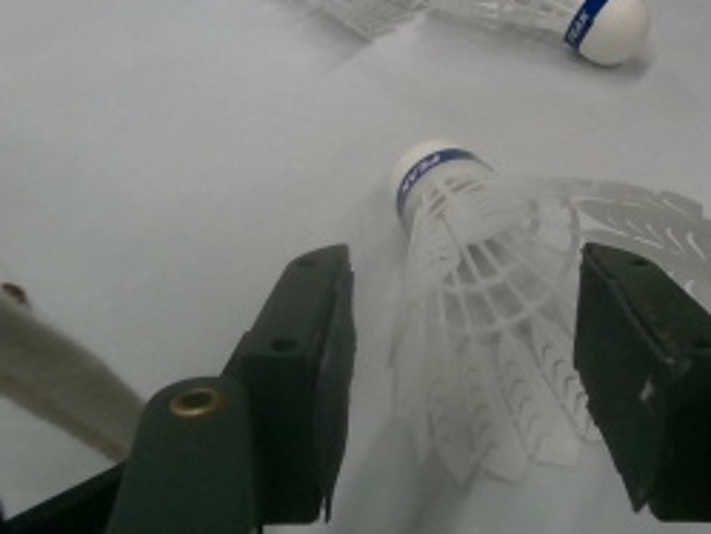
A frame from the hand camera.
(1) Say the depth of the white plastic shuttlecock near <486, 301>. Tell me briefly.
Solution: The white plastic shuttlecock near <486, 301> appears at a camera distance of 15.1 cm.
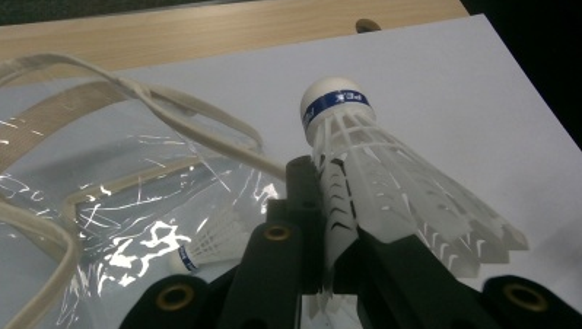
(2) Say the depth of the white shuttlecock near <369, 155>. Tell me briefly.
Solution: The white shuttlecock near <369, 155> appears at a camera distance of 9.5 cm.
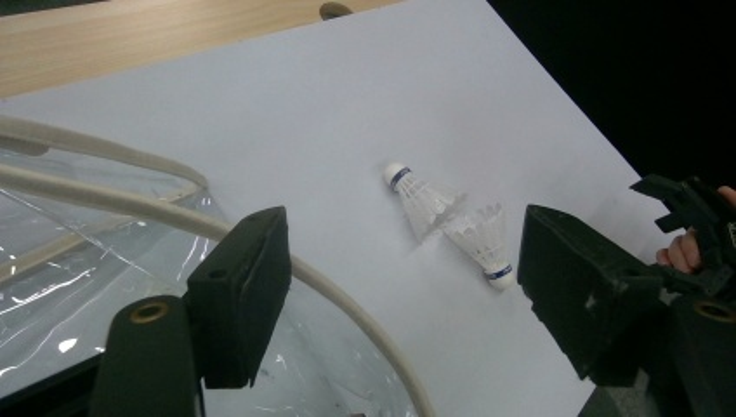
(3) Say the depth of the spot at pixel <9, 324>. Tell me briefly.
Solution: The spot at pixel <9, 324> appears at a camera distance of 23.9 cm.
